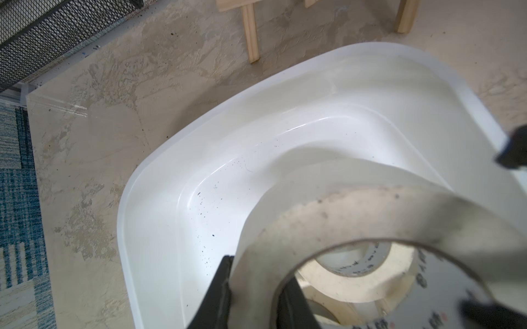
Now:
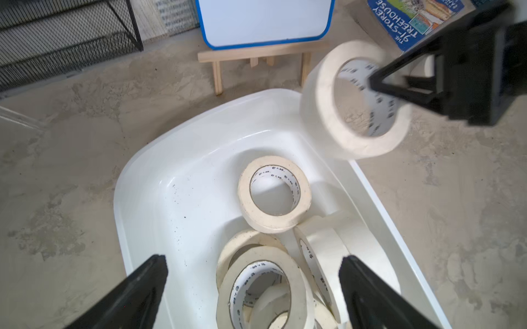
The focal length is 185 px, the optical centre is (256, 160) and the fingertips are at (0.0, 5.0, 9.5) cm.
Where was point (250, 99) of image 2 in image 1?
[302, 71]
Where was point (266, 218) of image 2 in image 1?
[329, 280]
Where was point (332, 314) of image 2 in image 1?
out of view
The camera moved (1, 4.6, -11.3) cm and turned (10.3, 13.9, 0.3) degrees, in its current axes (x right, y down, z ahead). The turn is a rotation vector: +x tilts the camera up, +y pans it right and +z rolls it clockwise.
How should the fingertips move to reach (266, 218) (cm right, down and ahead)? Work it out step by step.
In image 1: (329, 280)
Lens distortion: small
With the camera's turn undone = (329, 280) rotated by (-10.3, -13.9, -0.3) degrees = (288, 323)
Shift in y = 323 - 218 = 105 px
Pixels from centre = 323 - 160 = 163 px
Depth = (focal length * move down - pixels from centre * move ahead) / shift = (185 * 4.6 - 163 * (-11.3)) / 105 = (851 - (-1841.9)) / 105 = 2692.9 / 105 = 25.6 cm
Right of the camera ~ 1.5 cm
Down from the camera ~ 7.7 cm
Offset = (right, down, depth) - fingertips = (1.5, 7.7, 25.6) - (0.0, 5.0, 9.5) = (1.5, 2.7, 16.1) cm
Would the fingertips close on that exact spot? no
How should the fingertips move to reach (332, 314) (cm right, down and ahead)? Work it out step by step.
In image 1: out of view, so can't triangulate
Depth ~ 22.9 cm
Right of the camera ~ 9.5 cm
Down from the camera ~ 18.0 cm
Offset = (right, down, depth) - fingertips = (9.5, 18.0, 22.9) - (0.0, 5.0, 9.5) = (9.5, 13.0, 13.4) cm
Would the fingertips close on that exact spot? no
